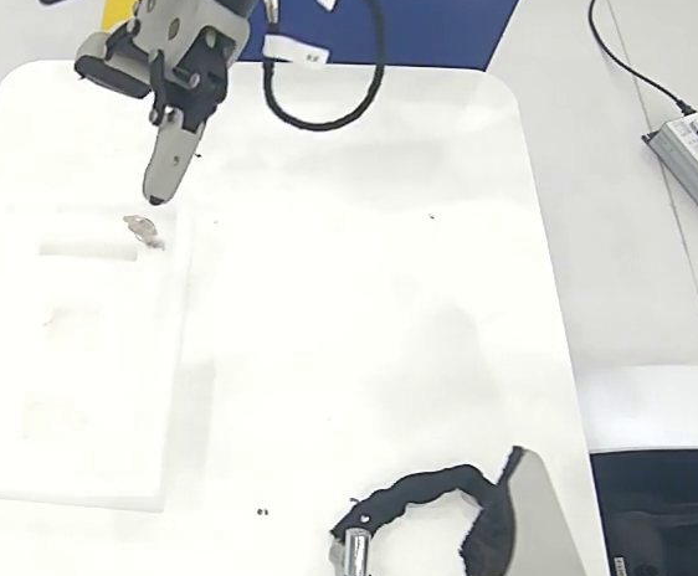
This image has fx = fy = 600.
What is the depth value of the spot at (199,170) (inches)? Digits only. 26.1
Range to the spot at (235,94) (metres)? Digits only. 0.730
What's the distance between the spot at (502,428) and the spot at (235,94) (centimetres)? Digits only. 47.0
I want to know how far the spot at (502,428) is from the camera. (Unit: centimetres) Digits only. 56.5
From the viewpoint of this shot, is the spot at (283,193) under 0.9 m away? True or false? true
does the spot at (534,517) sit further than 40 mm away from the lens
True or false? true
